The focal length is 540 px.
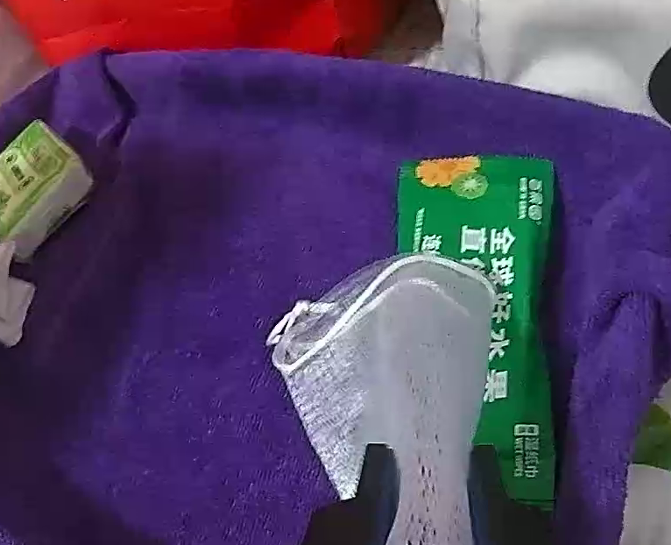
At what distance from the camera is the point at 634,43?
145 mm

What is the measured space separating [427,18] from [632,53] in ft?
0.484

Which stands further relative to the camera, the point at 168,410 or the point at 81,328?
the point at 81,328

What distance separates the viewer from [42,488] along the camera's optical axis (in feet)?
0.542

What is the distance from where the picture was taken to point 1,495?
0.165 metres

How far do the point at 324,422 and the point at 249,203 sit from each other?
0.341 ft

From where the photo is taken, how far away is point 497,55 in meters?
0.180

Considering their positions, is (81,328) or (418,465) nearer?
(418,465)

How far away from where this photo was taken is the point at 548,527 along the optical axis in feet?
0.269

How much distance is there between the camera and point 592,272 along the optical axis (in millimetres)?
142

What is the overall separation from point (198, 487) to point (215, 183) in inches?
4.99

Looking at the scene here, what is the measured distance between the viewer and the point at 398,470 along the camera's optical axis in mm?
101

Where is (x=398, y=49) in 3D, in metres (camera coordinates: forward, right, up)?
(0.266, 0.029, 0.118)

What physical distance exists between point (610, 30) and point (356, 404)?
0.141 meters

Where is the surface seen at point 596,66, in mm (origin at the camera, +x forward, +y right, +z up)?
(159, 85, 73)

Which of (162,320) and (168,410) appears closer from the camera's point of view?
(168,410)

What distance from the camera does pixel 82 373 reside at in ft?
0.622
